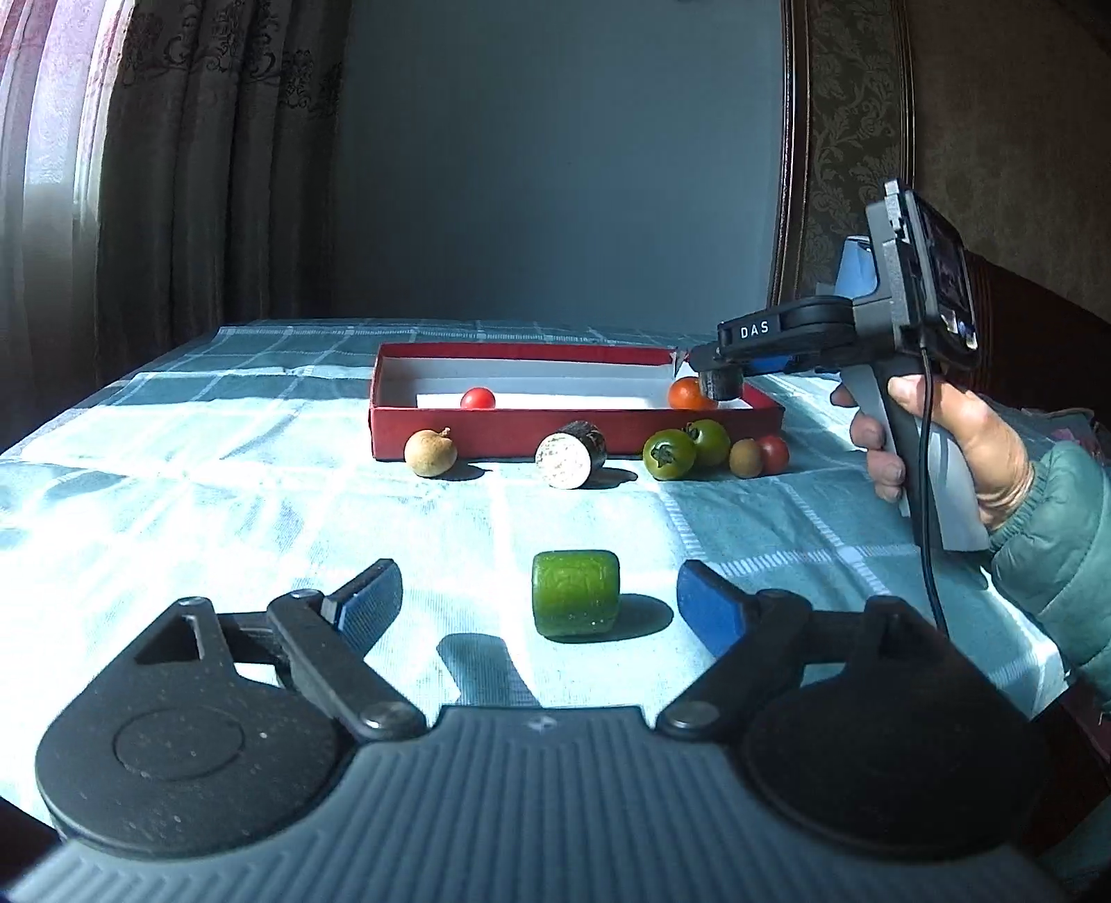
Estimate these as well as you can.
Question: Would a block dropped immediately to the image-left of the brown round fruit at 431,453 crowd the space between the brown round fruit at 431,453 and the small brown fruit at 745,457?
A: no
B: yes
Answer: A

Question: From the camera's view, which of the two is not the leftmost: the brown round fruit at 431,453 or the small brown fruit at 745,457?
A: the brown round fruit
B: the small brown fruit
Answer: B

